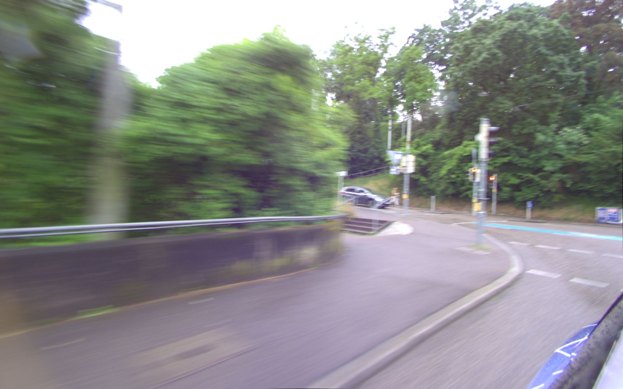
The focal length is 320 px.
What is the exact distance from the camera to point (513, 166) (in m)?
27.0

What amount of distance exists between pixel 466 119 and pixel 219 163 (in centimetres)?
3066

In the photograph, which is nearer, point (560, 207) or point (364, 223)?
point (364, 223)

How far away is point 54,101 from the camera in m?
4.04

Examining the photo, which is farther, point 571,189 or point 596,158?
point 571,189

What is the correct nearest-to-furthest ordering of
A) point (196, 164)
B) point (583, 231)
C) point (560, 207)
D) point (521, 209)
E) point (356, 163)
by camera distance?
1. point (196, 164)
2. point (583, 231)
3. point (560, 207)
4. point (521, 209)
5. point (356, 163)

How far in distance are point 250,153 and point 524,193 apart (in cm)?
2766

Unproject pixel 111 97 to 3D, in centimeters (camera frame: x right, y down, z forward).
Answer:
(-252, -116, 415)

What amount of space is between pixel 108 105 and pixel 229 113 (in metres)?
1.53

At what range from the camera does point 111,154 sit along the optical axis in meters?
4.13

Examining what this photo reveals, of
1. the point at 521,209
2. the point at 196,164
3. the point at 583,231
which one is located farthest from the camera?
the point at 521,209

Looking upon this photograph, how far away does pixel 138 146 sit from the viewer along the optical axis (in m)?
4.15

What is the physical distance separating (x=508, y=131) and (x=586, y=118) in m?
5.80

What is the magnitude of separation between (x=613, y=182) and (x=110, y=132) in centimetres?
2945

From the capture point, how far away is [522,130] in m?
26.0

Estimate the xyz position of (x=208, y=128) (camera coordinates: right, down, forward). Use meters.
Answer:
(-1.43, -0.87, 4.67)

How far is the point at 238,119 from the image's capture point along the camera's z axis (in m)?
4.81

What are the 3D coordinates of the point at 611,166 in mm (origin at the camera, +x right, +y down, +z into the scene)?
(20751, -1580, 21994)

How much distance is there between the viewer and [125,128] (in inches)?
161

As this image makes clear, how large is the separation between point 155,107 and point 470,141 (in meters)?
28.2

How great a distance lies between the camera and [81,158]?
14.5 ft

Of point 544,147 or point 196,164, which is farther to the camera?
point 544,147

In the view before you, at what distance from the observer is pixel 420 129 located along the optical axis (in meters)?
32.9
